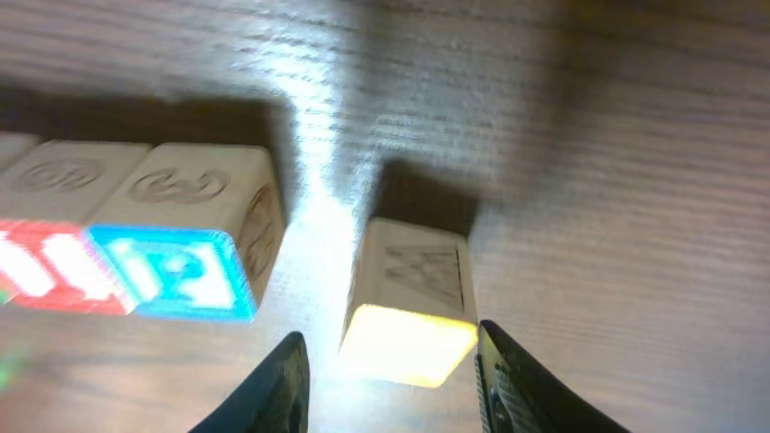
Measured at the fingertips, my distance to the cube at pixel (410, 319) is 1.4 cm.
